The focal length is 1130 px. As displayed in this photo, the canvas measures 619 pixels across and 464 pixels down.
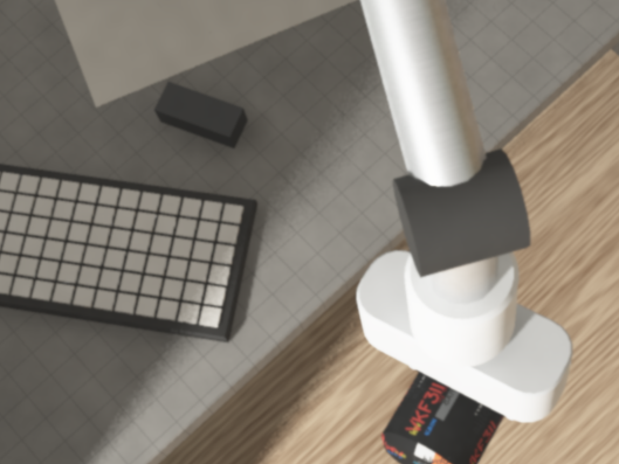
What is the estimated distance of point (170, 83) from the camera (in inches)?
40.70

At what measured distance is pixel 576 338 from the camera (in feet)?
5.16

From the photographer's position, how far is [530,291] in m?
1.60

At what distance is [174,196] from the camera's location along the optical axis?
1.01m

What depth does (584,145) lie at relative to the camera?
5.467 feet

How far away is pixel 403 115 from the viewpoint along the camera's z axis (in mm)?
563

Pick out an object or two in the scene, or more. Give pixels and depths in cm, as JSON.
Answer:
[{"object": "block", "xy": [201, 115], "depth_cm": 102.0}, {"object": "keyboard", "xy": [54, 242], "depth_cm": 100.5}]

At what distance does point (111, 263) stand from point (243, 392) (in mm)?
641

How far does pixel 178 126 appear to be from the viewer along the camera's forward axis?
1.04 meters

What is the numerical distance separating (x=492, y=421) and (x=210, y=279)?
301 mm

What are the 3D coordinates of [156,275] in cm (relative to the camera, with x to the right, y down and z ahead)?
(-13.4, 3.8, 98.8)

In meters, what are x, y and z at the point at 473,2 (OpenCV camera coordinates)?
(0.154, -0.215, 1.060)

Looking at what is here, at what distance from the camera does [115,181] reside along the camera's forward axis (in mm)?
1021
